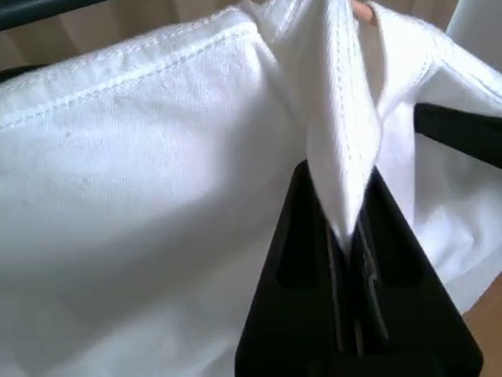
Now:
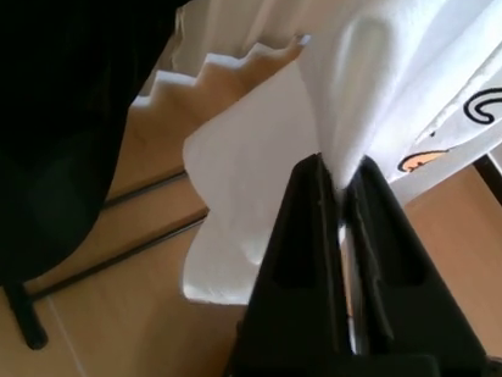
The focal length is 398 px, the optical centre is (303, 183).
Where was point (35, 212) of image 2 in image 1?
out of view
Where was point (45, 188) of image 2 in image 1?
out of view
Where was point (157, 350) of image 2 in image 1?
out of view
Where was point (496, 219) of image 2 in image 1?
out of view
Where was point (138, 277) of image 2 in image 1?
out of view
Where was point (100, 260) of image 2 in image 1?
out of view
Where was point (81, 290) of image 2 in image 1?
out of view
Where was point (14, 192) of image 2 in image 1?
out of view
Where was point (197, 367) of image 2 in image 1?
out of view
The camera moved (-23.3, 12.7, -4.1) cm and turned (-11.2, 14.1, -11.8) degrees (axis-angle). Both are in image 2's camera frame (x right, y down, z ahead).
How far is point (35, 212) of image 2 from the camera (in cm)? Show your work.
Same point in image 1: out of view, so can't triangulate
Depth by eye ≈ 38.6 cm
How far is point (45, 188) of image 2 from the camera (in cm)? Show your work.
Same point in image 1: out of view, so can't triangulate
Depth by eye ≈ 37.0 cm
